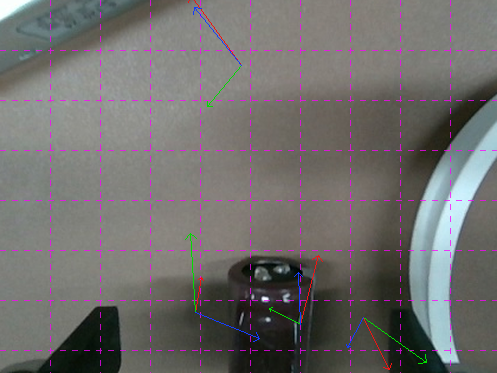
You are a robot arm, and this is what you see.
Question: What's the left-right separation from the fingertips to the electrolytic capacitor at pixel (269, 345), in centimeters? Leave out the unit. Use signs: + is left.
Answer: -0.6

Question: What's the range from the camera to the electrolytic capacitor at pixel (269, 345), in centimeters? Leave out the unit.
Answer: 15.1

